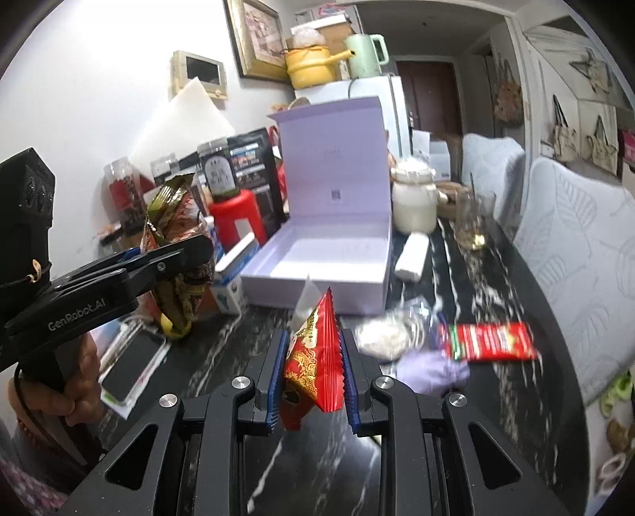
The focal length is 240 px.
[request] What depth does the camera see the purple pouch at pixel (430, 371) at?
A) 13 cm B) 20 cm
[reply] B) 20 cm
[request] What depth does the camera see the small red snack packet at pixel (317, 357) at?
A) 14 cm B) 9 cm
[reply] B) 9 cm
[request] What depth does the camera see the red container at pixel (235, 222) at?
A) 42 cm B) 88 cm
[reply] A) 42 cm
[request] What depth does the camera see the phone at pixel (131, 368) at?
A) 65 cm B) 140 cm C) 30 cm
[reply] C) 30 cm
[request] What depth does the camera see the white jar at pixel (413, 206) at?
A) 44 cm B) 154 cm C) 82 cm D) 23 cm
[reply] A) 44 cm
